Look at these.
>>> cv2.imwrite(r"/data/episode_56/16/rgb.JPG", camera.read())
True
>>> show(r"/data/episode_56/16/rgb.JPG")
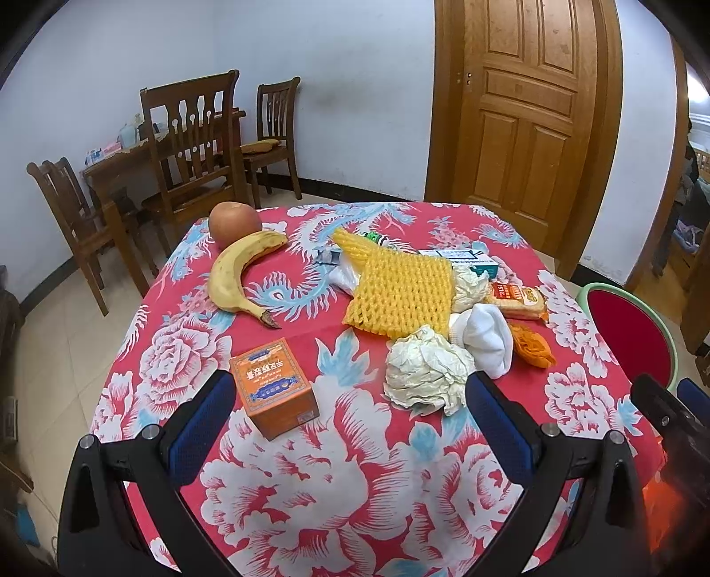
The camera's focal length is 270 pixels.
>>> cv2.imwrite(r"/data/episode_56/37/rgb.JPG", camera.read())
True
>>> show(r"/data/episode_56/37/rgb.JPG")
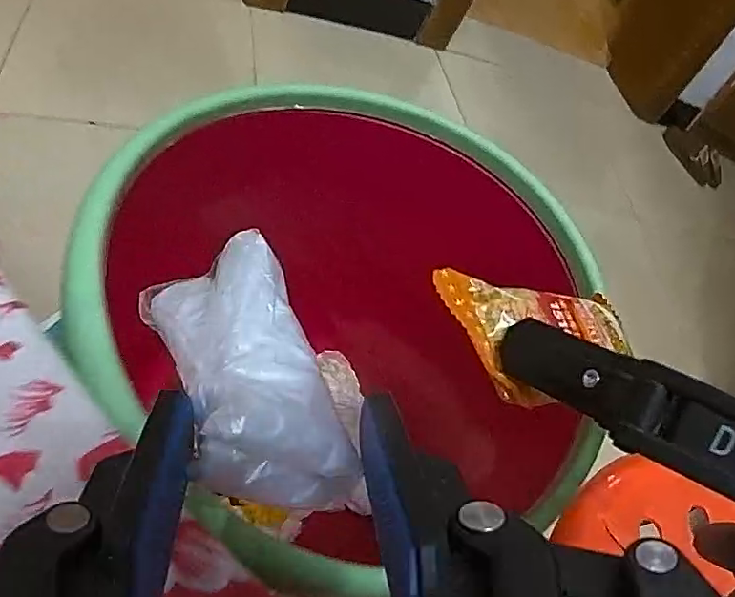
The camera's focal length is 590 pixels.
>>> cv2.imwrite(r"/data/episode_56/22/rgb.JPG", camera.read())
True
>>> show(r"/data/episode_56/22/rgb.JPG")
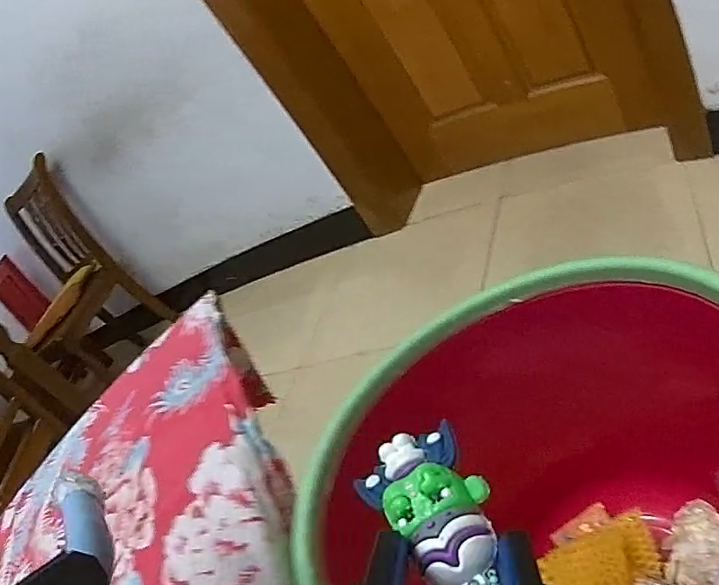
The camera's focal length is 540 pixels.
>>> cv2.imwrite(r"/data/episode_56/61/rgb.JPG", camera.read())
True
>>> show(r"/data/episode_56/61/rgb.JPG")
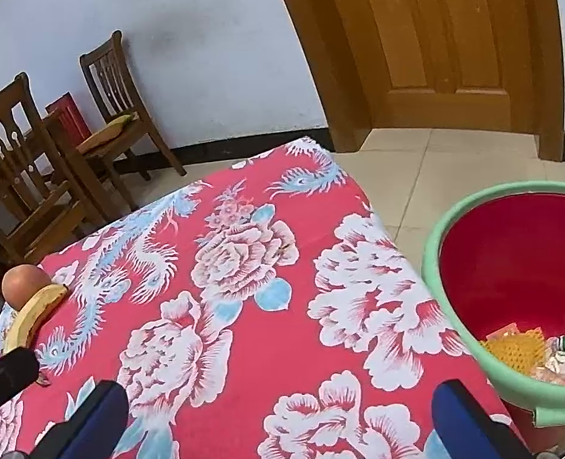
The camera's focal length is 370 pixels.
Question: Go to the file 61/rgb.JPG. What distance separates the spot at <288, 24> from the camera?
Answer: Around 52.6 in.

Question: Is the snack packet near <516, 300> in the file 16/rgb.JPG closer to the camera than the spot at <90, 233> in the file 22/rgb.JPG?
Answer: Yep.

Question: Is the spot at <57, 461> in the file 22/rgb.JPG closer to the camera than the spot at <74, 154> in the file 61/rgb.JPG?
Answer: Yep.

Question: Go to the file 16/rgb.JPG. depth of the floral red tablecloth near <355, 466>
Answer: Around 6.2 in.

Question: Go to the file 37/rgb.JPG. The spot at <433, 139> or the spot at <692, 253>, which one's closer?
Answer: The spot at <433, 139>.

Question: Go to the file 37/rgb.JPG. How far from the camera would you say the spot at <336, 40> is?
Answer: Around 50.5 in.

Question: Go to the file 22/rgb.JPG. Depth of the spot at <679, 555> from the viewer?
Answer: Around 11.7 in.

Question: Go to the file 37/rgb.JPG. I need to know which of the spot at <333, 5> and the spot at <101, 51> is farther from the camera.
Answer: The spot at <333, 5>.

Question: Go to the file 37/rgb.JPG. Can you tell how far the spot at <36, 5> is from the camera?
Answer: Around 38.3 in.

